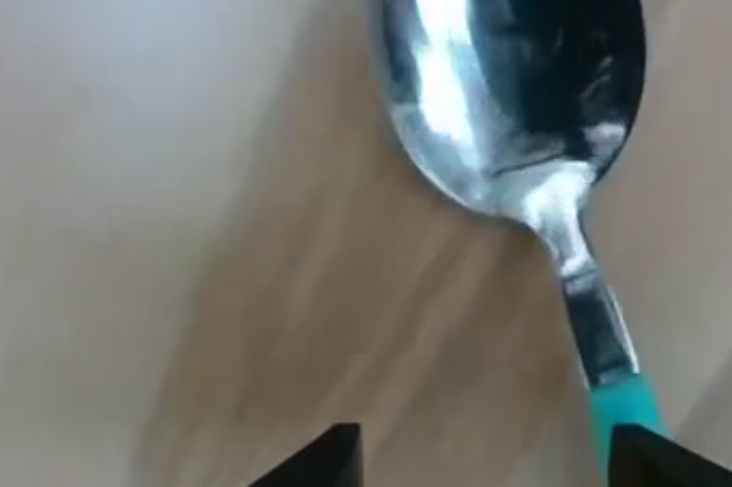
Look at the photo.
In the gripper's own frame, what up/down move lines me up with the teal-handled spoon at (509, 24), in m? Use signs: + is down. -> -0.063
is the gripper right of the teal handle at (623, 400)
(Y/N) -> N
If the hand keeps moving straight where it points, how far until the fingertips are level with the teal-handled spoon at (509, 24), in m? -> 0.009
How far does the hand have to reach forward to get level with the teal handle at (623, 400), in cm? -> 0.8
